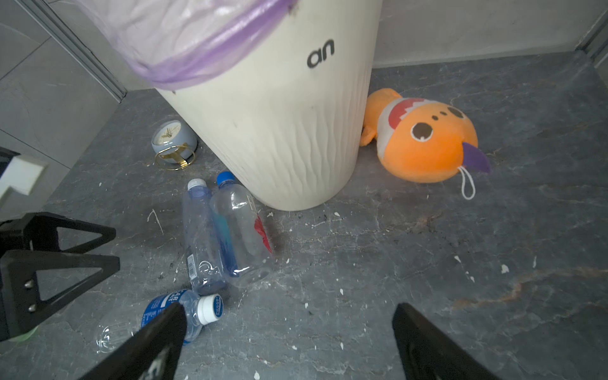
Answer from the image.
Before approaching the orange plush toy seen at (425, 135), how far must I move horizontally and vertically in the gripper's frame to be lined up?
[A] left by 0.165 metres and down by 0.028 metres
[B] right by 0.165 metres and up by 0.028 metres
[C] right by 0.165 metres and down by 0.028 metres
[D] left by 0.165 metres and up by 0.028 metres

B

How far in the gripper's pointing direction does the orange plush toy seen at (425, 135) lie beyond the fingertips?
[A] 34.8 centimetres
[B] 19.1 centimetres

B

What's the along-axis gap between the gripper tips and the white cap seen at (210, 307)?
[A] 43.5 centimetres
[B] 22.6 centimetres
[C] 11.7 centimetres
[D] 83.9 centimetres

C

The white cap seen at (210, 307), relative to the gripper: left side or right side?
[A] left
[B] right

A

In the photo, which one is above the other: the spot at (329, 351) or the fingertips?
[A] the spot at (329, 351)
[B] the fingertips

B

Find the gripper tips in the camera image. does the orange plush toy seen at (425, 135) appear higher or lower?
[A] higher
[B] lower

A

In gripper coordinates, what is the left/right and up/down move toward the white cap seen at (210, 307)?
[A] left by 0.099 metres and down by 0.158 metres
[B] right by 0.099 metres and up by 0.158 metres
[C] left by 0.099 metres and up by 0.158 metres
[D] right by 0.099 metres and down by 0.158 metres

A

